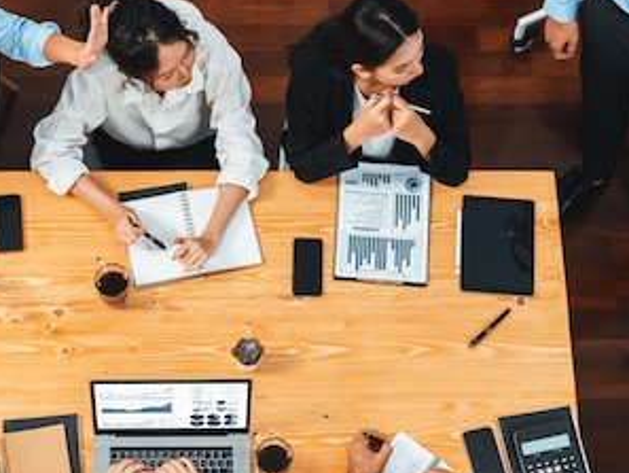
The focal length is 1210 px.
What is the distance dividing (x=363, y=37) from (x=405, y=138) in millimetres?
277

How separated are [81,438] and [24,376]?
0.20 meters

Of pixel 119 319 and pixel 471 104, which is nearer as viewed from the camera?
pixel 119 319

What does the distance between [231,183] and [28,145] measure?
54.0 inches

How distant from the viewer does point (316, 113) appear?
296 cm

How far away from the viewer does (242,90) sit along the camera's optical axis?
3.08 meters

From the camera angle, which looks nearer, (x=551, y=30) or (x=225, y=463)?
(x=225, y=463)

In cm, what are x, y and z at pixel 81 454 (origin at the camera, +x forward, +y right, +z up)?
(266, -50, -47)

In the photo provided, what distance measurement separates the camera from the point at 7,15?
3.15 m

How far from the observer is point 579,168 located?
3819 millimetres

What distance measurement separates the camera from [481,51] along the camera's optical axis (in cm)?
422

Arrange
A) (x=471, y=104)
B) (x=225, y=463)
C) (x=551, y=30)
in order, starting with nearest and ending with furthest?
(x=225, y=463), (x=551, y=30), (x=471, y=104)

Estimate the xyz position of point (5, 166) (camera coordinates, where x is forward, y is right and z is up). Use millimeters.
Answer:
(3984, -1001, 227)

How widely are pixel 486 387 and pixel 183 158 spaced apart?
111 centimetres

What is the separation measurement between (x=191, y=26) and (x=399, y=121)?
0.57 meters

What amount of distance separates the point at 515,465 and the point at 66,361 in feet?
3.35

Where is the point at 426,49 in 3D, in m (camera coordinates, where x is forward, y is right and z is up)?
(2.96, 0.28, 0.46)

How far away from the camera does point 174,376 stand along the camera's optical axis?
272 centimetres

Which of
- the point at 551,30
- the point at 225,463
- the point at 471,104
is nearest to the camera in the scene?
the point at 225,463

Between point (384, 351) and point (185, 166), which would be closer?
point (384, 351)

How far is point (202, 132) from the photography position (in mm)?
3282

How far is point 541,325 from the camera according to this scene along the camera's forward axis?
9.02 feet

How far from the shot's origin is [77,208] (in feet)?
9.52
